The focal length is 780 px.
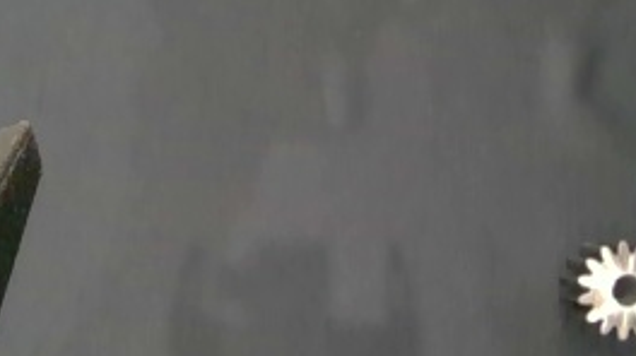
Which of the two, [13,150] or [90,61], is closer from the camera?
[13,150]

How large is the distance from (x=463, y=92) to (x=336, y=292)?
13.2 centimetres

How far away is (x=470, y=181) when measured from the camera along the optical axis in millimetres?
440

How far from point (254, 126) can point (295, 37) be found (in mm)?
55

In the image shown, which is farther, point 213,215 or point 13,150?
point 213,215

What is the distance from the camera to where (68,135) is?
43.2 cm

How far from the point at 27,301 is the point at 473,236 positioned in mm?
250

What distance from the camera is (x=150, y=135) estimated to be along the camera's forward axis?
434 millimetres

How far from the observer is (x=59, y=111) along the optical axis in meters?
0.432

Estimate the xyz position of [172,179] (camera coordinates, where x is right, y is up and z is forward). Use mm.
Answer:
(-82, -1, 433)

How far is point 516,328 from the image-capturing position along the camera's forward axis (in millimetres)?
436

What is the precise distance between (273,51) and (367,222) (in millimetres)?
109

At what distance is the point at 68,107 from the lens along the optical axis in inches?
17.02

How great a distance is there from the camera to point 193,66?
1.433 ft

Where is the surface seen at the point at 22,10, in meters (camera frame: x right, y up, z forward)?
(-0.167, 0.095, 0.434)

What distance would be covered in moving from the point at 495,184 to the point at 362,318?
105mm

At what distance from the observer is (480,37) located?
445mm

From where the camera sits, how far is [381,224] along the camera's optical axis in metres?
0.437

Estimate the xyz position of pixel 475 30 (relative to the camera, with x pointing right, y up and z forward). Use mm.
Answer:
(88, 83, 445)

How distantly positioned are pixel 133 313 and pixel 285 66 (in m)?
0.162

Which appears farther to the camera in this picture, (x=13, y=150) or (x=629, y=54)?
(x=629, y=54)
